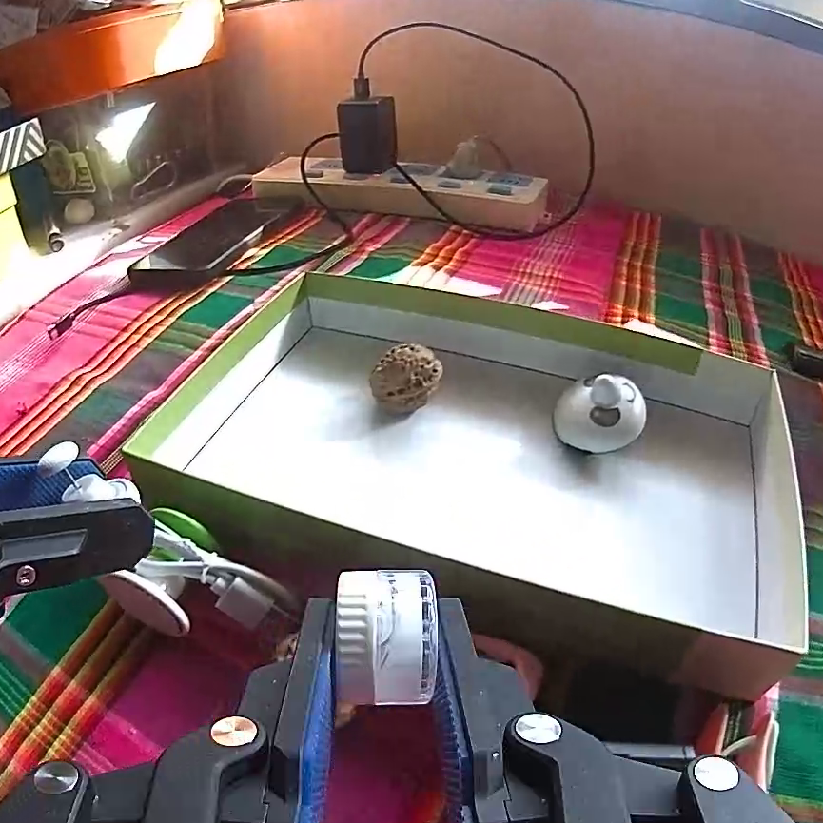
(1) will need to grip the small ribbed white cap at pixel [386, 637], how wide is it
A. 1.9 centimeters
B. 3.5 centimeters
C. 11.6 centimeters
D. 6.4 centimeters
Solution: A. 1.9 centimeters
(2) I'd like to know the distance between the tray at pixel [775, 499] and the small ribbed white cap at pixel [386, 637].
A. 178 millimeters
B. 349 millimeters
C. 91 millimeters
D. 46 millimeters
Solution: A. 178 millimeters
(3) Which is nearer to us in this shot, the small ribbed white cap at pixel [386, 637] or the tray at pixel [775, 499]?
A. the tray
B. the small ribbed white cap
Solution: B. the small ribbed white cap
